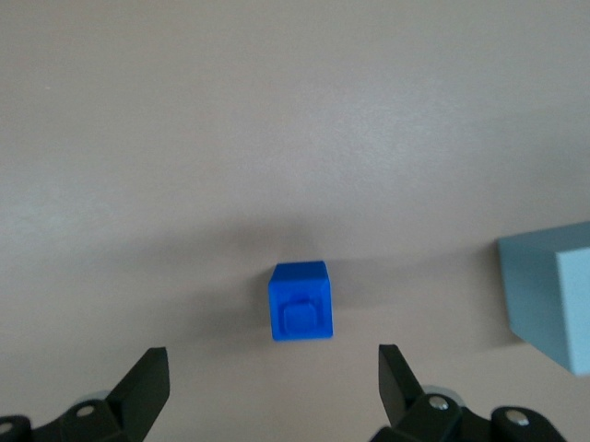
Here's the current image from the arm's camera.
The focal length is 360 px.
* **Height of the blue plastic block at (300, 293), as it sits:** 0.073 meters
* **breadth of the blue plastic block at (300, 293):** 0.045 meters
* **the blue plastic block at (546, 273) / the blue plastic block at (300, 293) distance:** 0.183 meters
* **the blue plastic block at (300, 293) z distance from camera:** 0.265 meters
